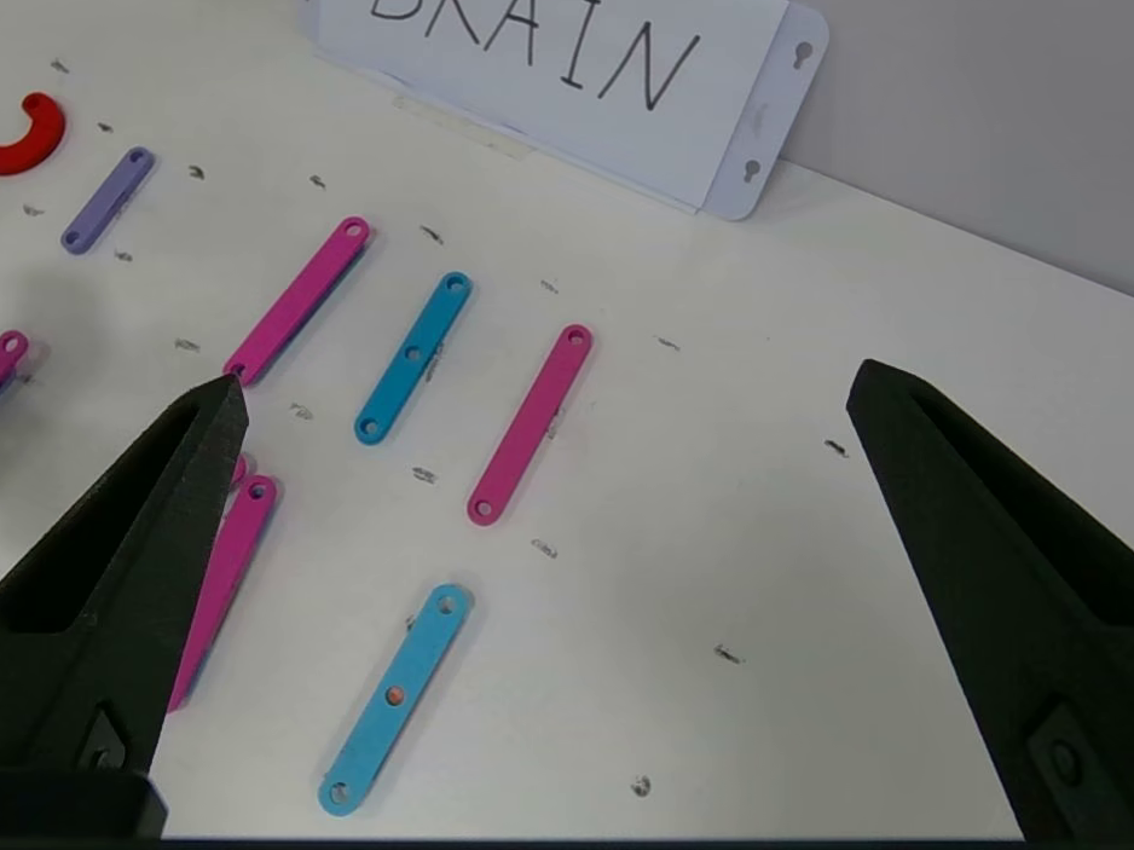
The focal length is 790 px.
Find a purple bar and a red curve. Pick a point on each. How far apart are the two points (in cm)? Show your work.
Purple bar: at (106, 200), depth ≈ 51.5 cm
Red curve: at (41, 138), depth ≈ 54.1 cm
Difference across the image ≈ 7.7 cm
Depth difference = 54.1 − 51.5 = 2.6 cm
Straight-line distance = √(difference across the image² + depth difference²) = √(7.7² + 2.6²) = 8.1 cm
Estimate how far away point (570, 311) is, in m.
0.465
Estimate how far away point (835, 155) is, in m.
0.469
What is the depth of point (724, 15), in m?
0.418
